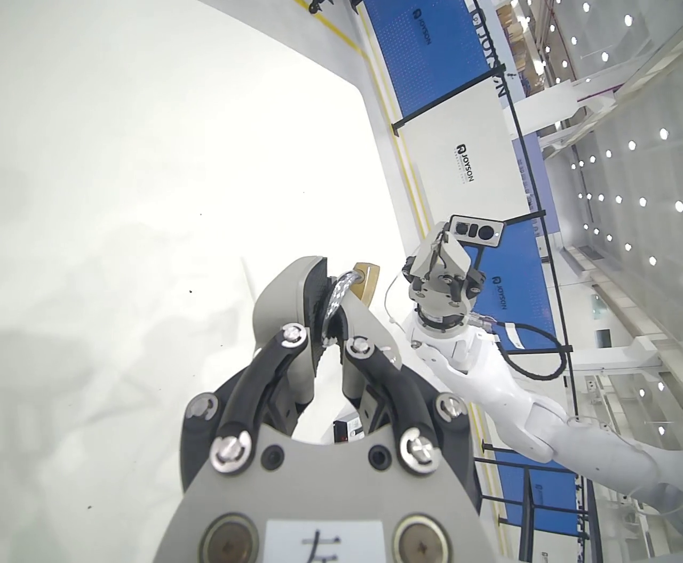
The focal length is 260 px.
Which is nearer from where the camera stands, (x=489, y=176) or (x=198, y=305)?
(x=198, y=305)

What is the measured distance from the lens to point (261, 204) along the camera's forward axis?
0.327 metres

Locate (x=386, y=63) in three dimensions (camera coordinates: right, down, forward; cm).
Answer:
(58.2, -232.5, 262.0)

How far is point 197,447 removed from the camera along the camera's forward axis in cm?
6.5

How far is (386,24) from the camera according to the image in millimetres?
2490

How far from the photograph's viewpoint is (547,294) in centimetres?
250.8

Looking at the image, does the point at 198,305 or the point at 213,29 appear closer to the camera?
the point at 198,305

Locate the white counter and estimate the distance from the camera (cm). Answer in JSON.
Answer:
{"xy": [159, 159], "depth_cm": 23.2}

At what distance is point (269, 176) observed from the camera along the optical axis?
34.2 centimetres

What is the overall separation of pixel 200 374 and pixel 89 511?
0.120m

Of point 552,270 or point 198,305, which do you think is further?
point 552,270

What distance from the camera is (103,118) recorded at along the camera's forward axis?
7.77 inches

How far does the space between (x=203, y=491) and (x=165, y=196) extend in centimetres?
25.2

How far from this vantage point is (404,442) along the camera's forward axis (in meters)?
0.063

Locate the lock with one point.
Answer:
(368, 277)

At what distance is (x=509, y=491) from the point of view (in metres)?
3.447

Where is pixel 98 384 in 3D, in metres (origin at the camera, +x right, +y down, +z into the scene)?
(-0.172, 0.076, 0.178)

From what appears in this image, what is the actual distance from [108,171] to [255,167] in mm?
163

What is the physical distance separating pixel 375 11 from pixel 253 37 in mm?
3331
